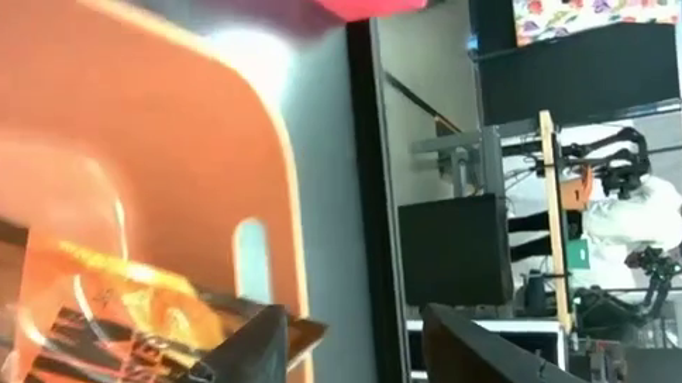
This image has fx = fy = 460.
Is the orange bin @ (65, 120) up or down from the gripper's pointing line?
It's up.
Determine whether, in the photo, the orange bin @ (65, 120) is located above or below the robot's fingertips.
The orange bin @ (65, 120) appears above the robot's fingertips in the photo.
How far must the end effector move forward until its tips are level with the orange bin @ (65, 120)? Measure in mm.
About 60 mm, forward only.
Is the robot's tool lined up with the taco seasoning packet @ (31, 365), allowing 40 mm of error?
No.
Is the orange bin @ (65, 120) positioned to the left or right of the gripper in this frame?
It's left for the orange bin @ (65, 120).
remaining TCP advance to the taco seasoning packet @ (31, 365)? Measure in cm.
Roughly 0.9 cm ahead of the tips.
